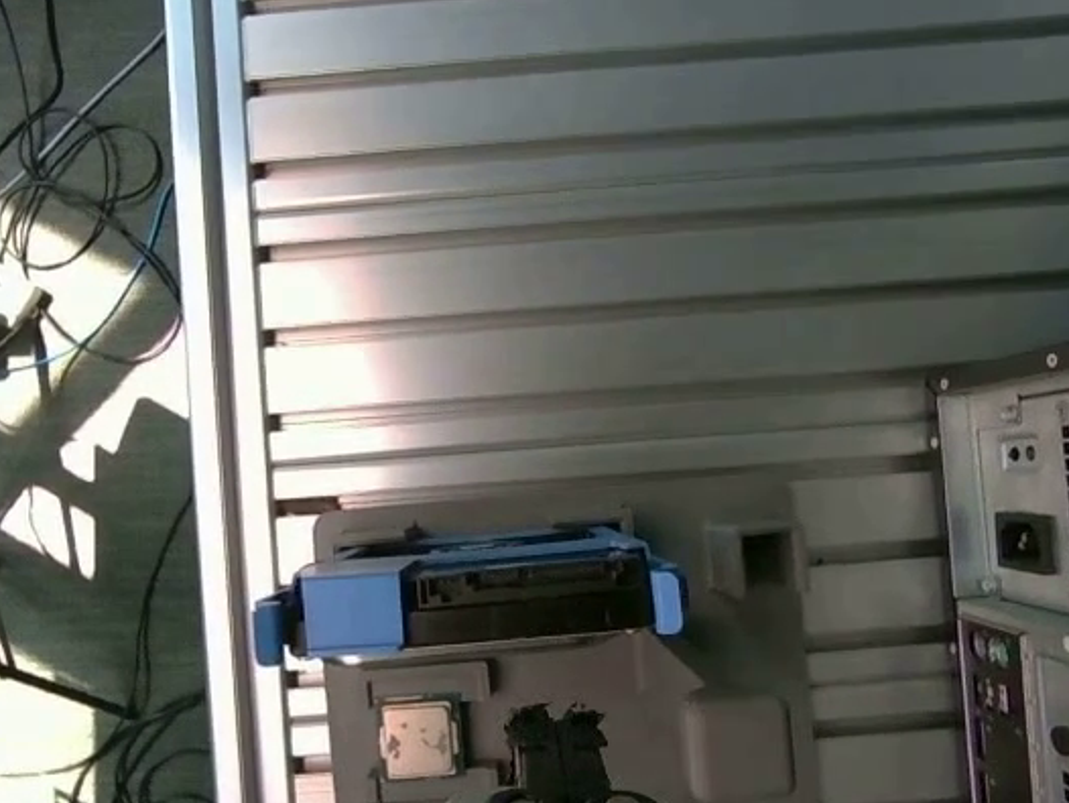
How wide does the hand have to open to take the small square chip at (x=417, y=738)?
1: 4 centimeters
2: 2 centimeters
1
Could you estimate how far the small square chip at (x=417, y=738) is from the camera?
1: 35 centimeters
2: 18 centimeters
1
